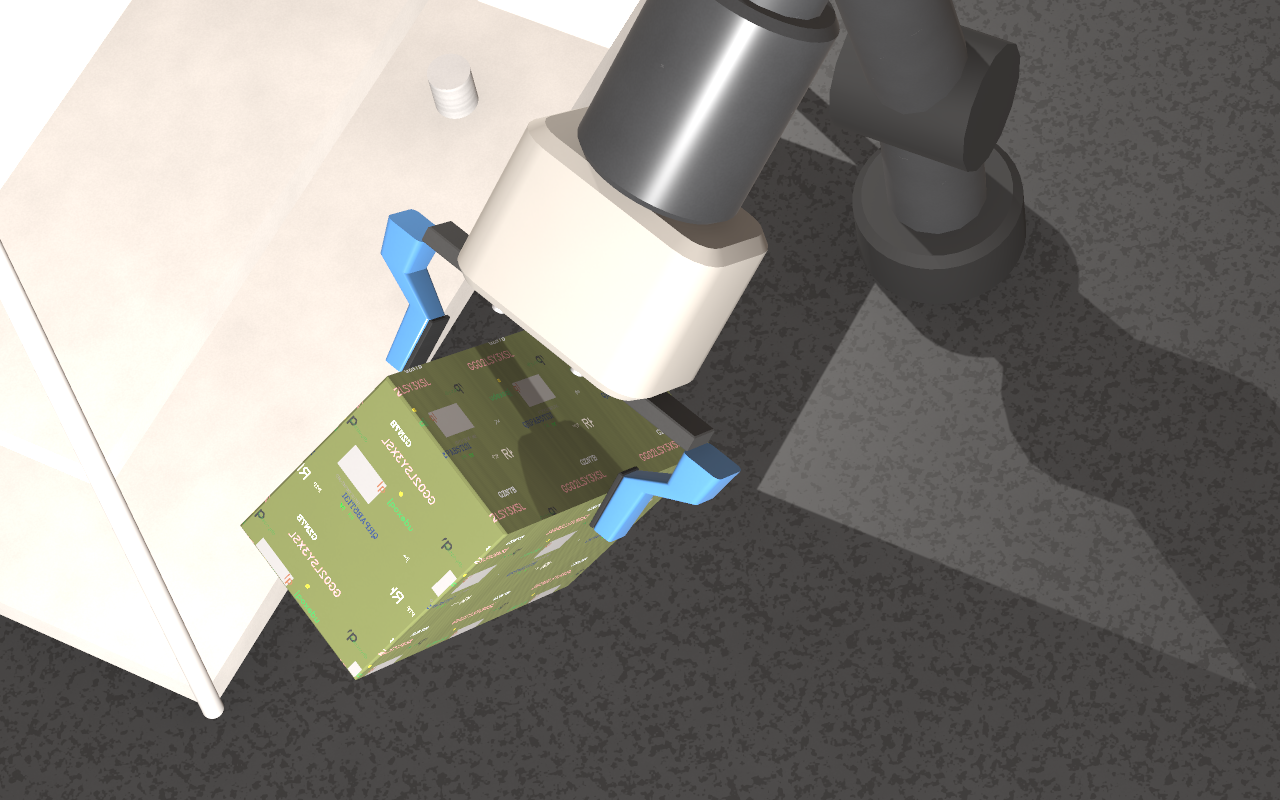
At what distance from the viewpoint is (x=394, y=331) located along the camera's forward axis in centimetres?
168.9

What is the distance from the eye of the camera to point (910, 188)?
1.631 metres

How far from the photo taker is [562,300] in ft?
4.167

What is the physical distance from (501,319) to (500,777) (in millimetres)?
214

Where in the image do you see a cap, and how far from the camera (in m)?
[452,86], 1.723 m

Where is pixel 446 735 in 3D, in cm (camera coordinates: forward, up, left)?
(160.5, -13.4, 7.7)

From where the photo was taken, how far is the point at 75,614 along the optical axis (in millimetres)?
1638

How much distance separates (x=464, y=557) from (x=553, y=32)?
1.784 ft

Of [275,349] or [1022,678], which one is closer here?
[1022,678]

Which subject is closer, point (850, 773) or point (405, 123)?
point (850, 773)

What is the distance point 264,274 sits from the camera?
171.2cm

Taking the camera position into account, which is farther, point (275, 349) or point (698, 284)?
point (275, 349)

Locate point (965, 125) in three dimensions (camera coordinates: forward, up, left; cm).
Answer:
(156.9, 10.7, -12.7)

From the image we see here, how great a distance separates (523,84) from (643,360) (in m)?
0.501

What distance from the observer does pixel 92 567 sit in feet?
5.409

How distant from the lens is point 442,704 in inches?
63.47

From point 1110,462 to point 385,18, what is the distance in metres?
0.345

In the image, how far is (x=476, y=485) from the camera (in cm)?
125.4
